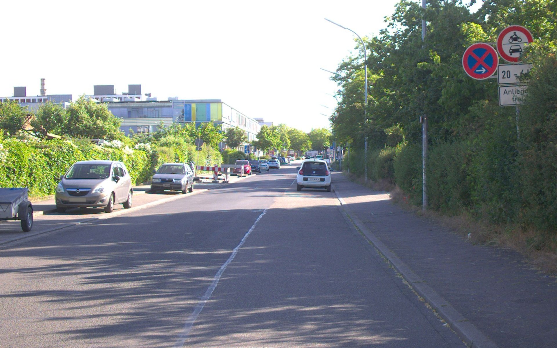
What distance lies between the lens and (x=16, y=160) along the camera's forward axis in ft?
109

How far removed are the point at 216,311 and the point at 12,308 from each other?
212 centimetres

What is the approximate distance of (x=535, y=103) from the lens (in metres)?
14.8

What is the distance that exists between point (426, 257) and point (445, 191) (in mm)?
8319

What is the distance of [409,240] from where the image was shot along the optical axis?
56.3ft

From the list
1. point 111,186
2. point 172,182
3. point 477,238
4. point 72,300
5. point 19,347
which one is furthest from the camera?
point 172,182

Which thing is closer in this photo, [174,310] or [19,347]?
[19,347]

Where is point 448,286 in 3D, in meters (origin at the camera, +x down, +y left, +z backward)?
(1.32, -1.98, -11.42)

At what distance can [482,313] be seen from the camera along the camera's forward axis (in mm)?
9354

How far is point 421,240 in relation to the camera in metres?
17.0

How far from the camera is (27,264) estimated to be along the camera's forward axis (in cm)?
1434

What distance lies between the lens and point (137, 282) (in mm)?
12139

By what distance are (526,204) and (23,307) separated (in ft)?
27.7

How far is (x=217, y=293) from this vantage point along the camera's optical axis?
11200 millimetres

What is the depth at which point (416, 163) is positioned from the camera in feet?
94.3

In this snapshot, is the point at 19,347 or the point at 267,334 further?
the point at 267,334

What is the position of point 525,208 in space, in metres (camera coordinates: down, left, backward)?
(0.59, -3.91, -15.59)

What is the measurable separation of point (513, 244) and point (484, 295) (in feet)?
16.3

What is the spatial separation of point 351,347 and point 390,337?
55 centimetres

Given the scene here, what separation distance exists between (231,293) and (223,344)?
122 inches

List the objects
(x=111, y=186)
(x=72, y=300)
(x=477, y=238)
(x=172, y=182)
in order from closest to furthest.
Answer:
(x=72, y=300) → (x=477, y=238) → (x=111, y=186) → (x=172, y=182)

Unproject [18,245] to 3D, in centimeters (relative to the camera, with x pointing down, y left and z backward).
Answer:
(131, 455, -1748)

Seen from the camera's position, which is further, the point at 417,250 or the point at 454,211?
the point at 454,211
